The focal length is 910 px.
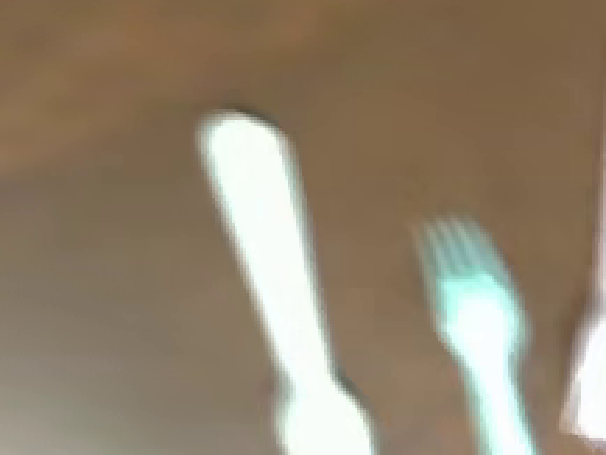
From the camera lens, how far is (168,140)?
35.1cm

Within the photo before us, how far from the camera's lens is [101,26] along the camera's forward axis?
34.5cm

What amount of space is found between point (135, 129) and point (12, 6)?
68mm

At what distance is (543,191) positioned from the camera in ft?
1.235

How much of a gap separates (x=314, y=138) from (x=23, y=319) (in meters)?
0.134

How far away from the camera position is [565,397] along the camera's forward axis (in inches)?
14.93

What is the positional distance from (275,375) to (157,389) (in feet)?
0.151

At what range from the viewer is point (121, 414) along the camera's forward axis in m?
0.349

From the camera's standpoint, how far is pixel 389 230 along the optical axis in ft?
1.202

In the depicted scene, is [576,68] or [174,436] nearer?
[174,436]

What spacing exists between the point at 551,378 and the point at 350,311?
0.082 m

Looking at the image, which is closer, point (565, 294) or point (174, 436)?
point (174, 436)

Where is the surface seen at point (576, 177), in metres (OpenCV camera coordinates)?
(0.102, -0.019, 0.379)

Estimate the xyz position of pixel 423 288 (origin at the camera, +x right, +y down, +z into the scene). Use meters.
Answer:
(0.044, 0.024, 0.369)

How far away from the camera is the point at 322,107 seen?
361mm

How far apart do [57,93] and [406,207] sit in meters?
0.143

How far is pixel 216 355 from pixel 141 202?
0.067 m

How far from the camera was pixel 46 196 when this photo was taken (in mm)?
343

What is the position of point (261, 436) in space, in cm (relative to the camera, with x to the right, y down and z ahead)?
(-1.8, 8.2, 35.9)

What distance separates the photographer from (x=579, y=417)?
38.0 cm
